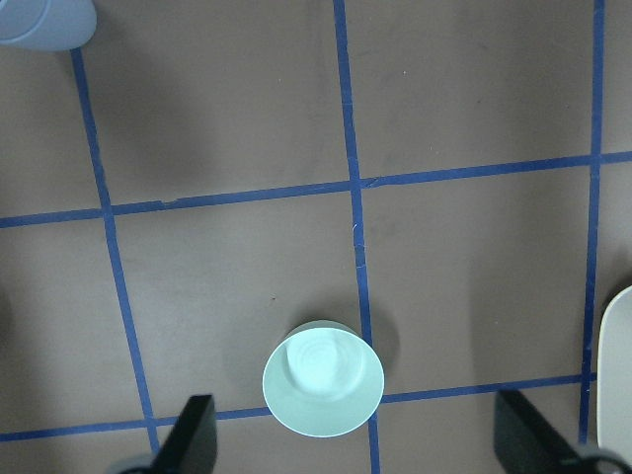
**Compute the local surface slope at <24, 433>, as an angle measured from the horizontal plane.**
0°

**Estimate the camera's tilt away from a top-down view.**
14°

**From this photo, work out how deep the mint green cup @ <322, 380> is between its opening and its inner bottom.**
4.3 cm

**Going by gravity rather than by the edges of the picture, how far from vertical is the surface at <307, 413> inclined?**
16°

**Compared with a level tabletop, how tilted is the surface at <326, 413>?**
76°

